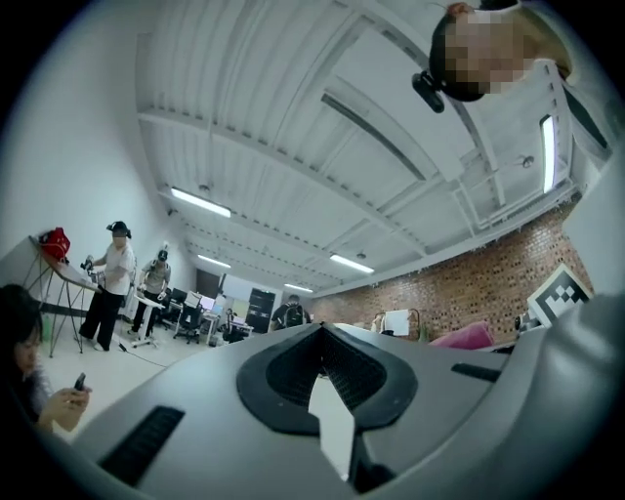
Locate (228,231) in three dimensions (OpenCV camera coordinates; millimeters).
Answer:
(-2428, -448, 3605)

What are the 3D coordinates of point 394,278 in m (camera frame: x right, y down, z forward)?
(1.956, 0.781, 3.473)

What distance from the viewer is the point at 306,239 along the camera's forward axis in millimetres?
3433

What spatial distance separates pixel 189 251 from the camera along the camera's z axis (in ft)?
14.777

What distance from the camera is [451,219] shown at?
207.0 centimetres

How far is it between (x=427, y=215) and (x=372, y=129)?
181.8cm

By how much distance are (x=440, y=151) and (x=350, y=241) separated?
2.386 metres

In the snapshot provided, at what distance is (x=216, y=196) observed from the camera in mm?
2498

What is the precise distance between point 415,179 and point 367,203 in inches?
32.14

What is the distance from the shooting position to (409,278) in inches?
121.19

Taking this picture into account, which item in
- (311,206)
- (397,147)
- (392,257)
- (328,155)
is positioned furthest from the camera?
(392,257)

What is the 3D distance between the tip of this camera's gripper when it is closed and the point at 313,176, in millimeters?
2001

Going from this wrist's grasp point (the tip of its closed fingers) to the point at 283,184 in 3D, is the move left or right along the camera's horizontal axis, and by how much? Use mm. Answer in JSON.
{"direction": "left", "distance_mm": 538}

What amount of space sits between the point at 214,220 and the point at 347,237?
3263mm

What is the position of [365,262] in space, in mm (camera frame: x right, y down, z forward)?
(1314, 378, 3887)

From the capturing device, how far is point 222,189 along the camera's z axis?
2.345 metres

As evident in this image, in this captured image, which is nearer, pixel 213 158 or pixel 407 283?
pixel 213 158

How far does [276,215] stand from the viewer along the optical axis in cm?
281.3

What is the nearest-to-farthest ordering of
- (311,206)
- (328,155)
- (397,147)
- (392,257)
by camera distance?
(397,147) < (328,155) < (311,206) < (392,257)

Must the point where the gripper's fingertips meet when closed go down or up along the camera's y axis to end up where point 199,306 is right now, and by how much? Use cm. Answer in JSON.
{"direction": "down", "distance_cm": 141.9}

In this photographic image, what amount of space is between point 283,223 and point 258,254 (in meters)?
1.976

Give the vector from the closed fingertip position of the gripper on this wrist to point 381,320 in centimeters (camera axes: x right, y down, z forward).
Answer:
(137.2, 152.0, 273.8)

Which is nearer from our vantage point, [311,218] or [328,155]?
[328,155]

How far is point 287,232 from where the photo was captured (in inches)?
129.67

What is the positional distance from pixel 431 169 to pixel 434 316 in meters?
2.613

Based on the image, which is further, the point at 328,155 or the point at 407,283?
the point at 407,283

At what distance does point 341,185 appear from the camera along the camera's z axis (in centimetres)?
204.9
